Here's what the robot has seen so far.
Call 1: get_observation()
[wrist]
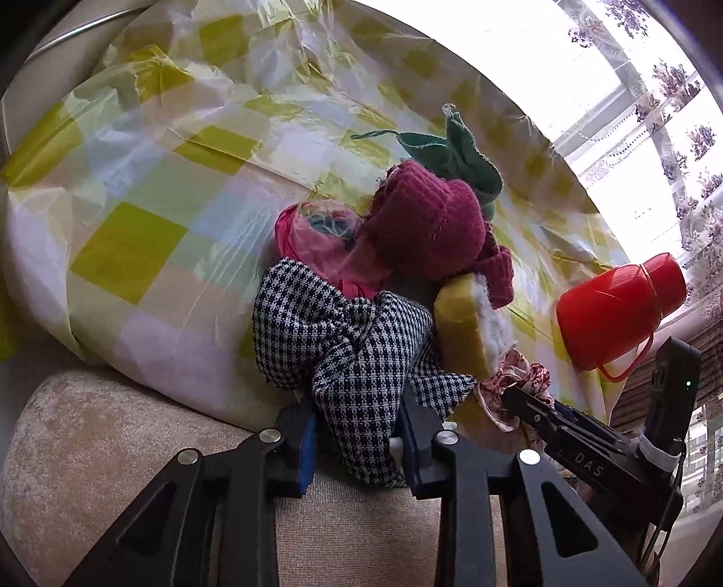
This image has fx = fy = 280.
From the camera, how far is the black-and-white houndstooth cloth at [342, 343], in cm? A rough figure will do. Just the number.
10
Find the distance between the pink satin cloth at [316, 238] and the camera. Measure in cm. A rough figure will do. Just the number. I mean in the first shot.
14
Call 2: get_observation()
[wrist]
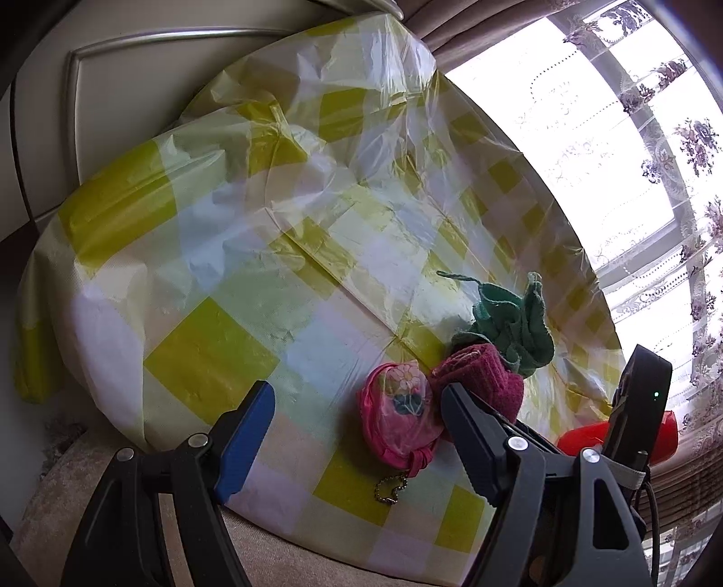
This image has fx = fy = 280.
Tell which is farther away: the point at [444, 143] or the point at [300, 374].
point at [444, 143]
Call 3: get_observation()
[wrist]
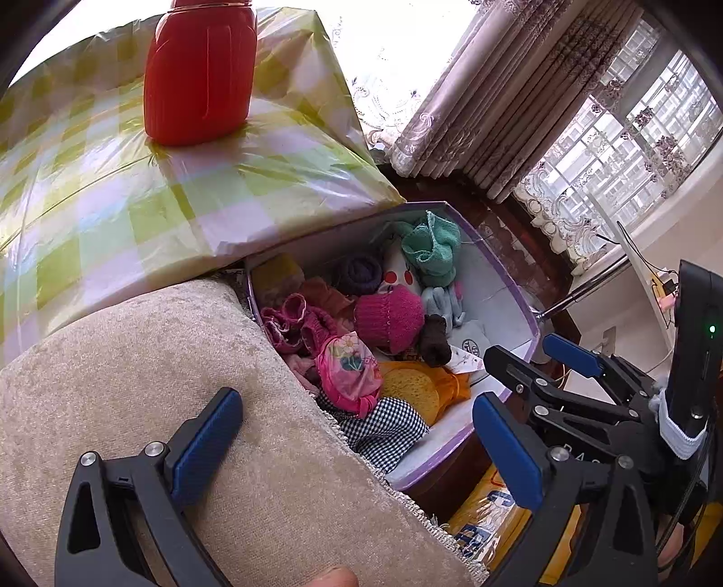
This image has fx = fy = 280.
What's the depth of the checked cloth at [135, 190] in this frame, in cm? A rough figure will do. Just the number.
19
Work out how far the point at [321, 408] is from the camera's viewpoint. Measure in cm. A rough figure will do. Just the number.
24
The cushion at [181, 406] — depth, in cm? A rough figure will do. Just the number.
9
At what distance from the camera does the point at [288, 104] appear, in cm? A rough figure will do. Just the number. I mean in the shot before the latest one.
16
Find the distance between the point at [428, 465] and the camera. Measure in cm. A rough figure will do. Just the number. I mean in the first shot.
7
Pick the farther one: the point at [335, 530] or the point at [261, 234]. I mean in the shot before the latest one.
point at [261, 234]
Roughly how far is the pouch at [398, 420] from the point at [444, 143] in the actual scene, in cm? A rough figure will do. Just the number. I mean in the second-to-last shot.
45
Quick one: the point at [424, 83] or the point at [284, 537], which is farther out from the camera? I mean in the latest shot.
point at [424, 83]
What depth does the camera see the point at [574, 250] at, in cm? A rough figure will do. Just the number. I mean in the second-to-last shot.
46
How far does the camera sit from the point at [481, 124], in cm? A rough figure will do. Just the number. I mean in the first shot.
42
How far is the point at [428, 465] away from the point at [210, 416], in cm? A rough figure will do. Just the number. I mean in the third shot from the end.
9
